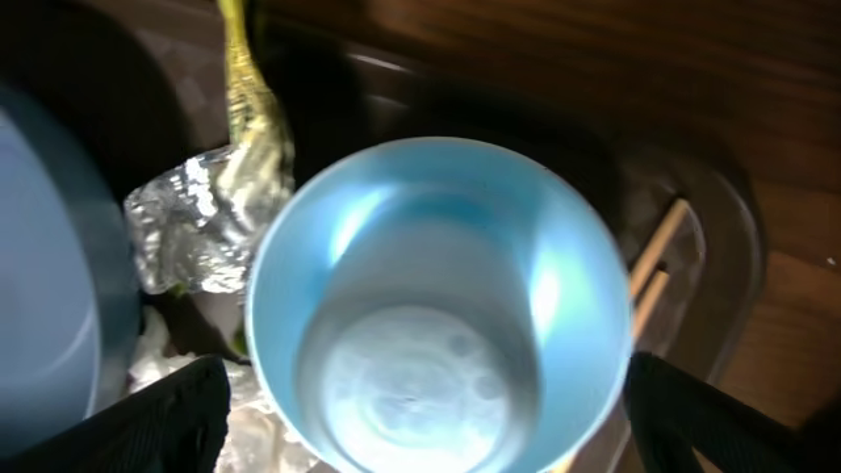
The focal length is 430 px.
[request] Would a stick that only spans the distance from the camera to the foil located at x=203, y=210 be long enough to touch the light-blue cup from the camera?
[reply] yes
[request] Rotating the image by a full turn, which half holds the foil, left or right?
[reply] left
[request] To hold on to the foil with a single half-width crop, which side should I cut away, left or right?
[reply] right
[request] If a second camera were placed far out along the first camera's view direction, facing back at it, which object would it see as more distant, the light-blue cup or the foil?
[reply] the light-blue cup
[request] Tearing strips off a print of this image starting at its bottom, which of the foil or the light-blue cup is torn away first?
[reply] the light-blue cup
